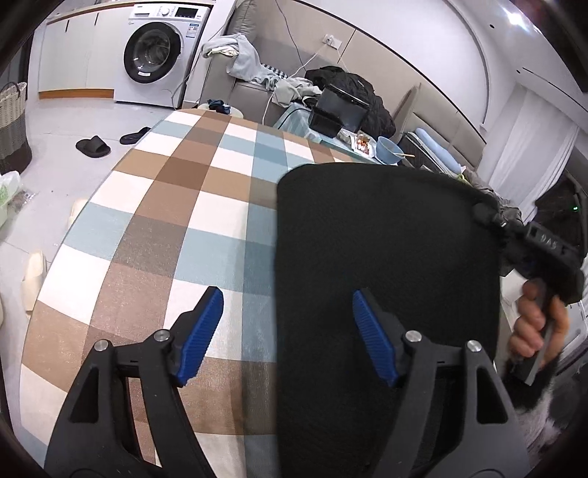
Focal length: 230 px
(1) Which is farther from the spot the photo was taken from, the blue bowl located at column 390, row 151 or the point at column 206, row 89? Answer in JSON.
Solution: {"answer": "point at column 206, row 89"}
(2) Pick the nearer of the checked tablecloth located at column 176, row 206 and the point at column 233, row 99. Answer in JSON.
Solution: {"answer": "checked tablecloth located at column 176, row 206"}
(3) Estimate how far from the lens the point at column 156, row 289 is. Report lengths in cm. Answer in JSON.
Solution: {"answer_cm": 16.5}
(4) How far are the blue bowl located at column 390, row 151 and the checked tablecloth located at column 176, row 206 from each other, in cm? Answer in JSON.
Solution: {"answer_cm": 108.3}
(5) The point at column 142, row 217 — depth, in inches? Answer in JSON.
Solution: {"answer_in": 8.1}
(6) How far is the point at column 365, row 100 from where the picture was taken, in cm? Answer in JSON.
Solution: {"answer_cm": 143.6}
